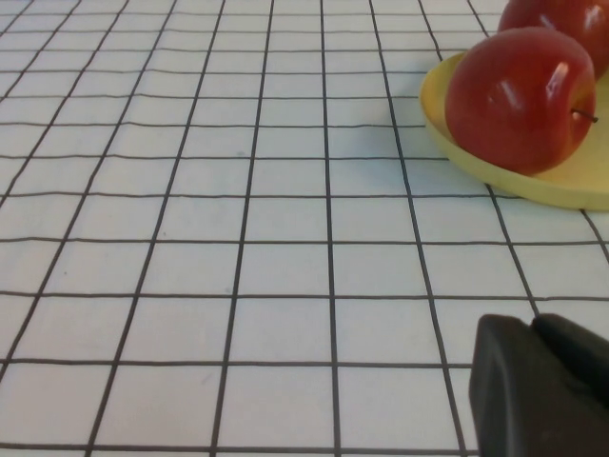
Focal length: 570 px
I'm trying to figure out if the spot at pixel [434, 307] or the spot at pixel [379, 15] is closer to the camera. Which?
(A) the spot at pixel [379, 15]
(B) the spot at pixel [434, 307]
B
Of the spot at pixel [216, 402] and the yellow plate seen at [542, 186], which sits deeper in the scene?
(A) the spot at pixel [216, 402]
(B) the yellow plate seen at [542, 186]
B
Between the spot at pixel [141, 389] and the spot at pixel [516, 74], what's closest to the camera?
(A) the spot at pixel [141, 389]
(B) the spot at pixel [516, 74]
A
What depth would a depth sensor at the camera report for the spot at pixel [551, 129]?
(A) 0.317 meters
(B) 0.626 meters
A
